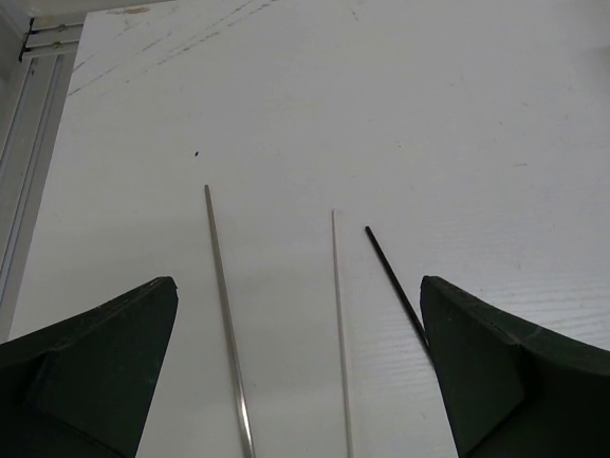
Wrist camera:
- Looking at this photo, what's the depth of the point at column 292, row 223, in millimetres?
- 318 mm
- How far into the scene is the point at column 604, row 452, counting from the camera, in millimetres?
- 57 mm
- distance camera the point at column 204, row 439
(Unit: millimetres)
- 251 mm
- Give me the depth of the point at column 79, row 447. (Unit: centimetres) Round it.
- 9 cm
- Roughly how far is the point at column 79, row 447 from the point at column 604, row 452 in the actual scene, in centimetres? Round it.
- 10 cm
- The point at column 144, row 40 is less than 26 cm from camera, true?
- No
